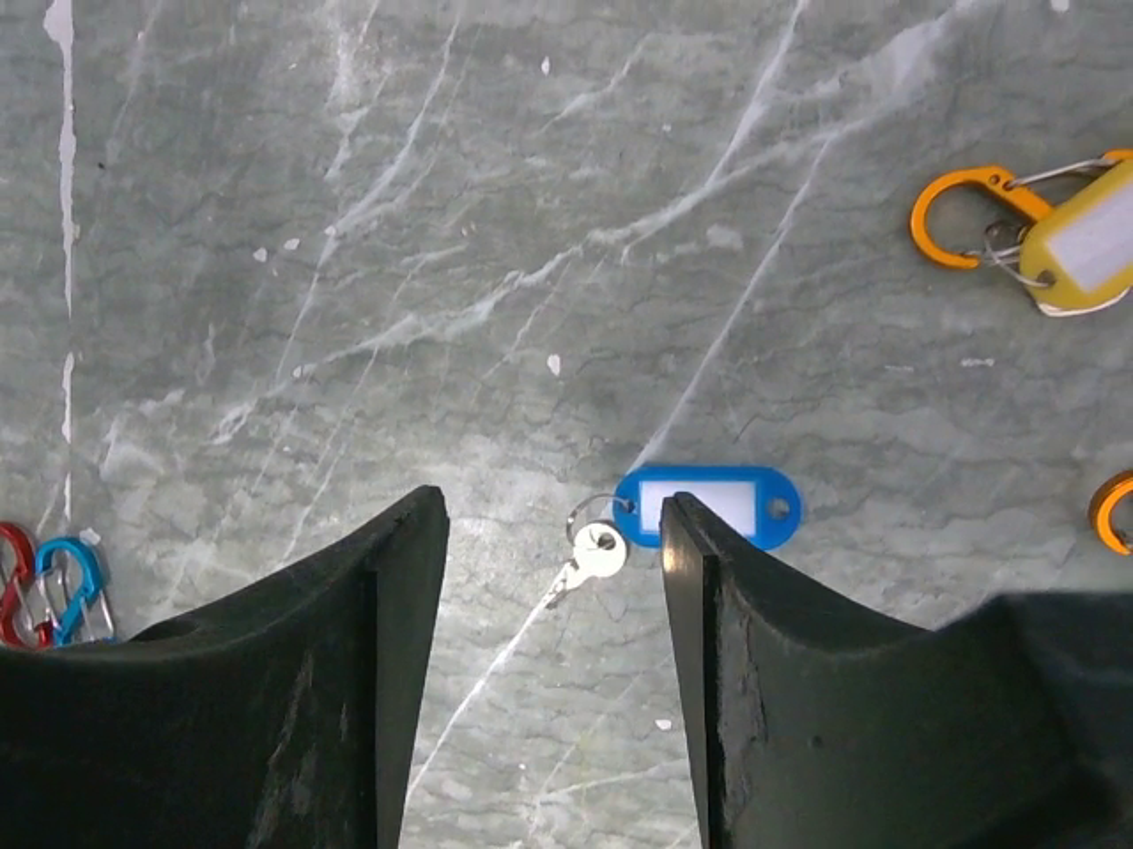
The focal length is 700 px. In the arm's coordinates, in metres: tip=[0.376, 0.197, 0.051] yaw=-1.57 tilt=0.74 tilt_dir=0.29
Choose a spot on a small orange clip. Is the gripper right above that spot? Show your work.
Small orange clip: pixel (1100, 517)
Spot straight below the gripper: (606, 455)
Gap right in the image ≈ 0.117 m
Gap up in the image ≈ -0.006 m
Image right, in the arm's axes = (cos(yaw), sin(yaw)) = (cos(-1.57), sin(-1.57)) = (0.001, -1.000)
Image up, in the arm's axes = (-sin(yaw), cos(yaw)) = (1.000, 0.001)
Move = gap right · image right + gap up · image up = 0.117 · (0.001, -1.000) + (-0.006) · (1.000, 0.001) = (-0.006, -0.117) m
Target = tip + move = (0.376, 0.197) + (-0.006, -0.117) = (0.370, 0.080) m
Length of the move = √((-0.006)² + (-0.117)²) = 0.117 m
Lined up (within 0.02 m)? 0.117 ≥ 0.02, so no
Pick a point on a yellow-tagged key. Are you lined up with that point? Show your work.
Yellow-tagged key: pixel (1075, 252)
Spot straight below the gripper: (606, 455)
Gap right in the image ≈ 0.102 m
Gap up in the image ≈ 0.053 m
Image right, in the arm's axes = (cos(yaw), sin(yaw)) = (cos(-1.57), sin(-1.57)) = (0.001, -1.000)
Image up, in the arm's axes = (-sin(yaw), cos(yaw)) = (1.000, 0.001)
Move = gap right · image right + gap up · image up = 0.102 · (0.001, -1.000) + 0.053 · (1.000, 0.001) = (0.053, -0.102) m
Target = tip + move = (0.376, 0.197) + (0.053, -0.102) = (0.429, 0.095) m
Length of the move = √(0.053² + (-0.102)²) = 0.115 m
Lined up (within 0.02 m)? 0.115 ≥ 0.02, so no
